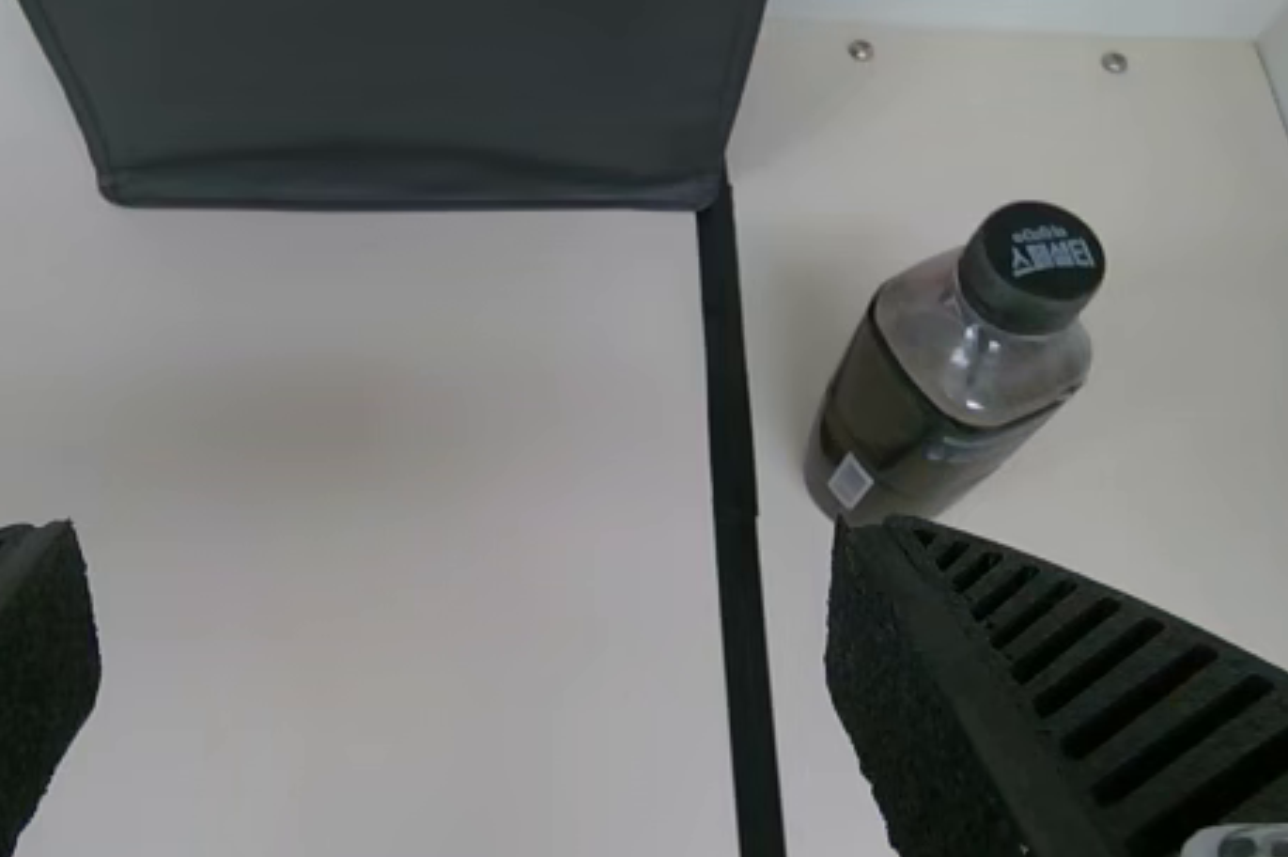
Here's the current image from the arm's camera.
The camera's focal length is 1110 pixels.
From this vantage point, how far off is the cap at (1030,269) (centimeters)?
33.0

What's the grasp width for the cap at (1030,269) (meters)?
0.038

